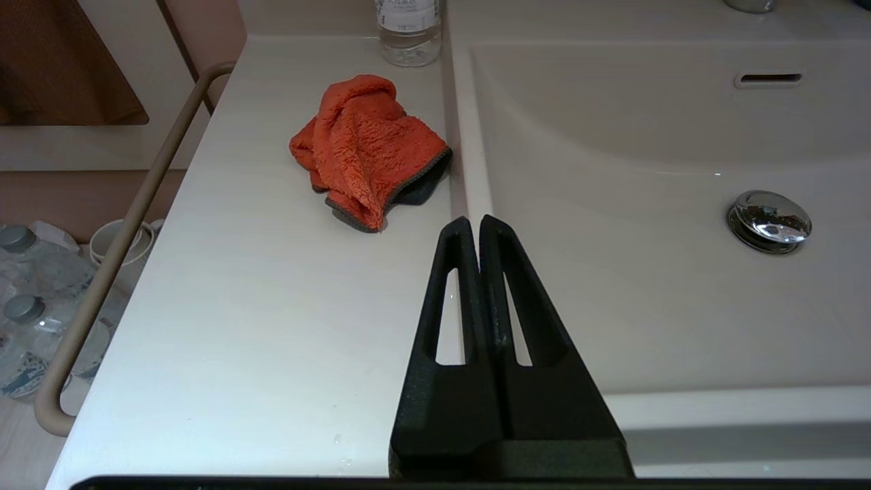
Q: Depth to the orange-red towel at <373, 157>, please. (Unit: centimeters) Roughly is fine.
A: roughly 33 cm
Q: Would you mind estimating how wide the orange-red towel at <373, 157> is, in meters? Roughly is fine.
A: roughly 0.10 m
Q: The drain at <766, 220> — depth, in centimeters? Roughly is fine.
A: roughly 41 cm
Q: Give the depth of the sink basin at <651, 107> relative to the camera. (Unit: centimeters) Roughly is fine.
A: roughly 44 cm
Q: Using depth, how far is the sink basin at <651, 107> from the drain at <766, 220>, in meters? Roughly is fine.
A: roughly 0.15 m
